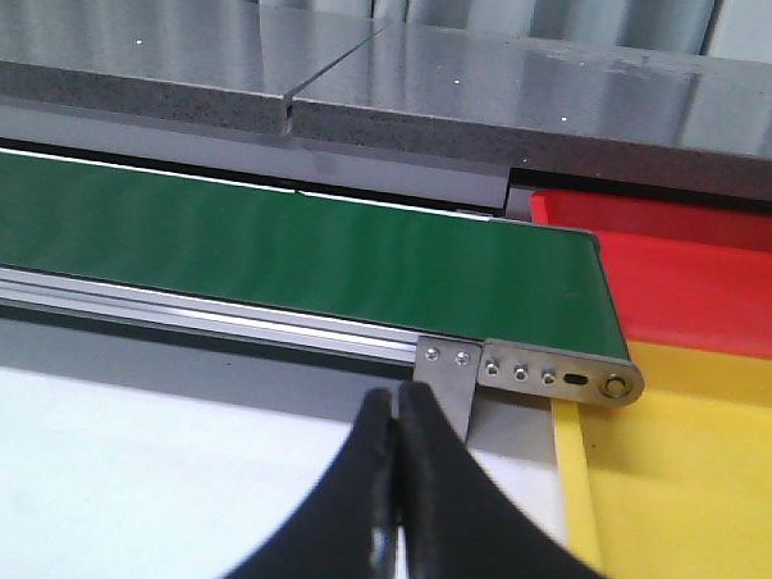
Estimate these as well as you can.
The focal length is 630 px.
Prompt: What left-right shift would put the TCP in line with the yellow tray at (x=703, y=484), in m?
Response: Maybe 0.161 m to the right.

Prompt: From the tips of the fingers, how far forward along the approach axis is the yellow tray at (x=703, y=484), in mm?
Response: 178 mm more.

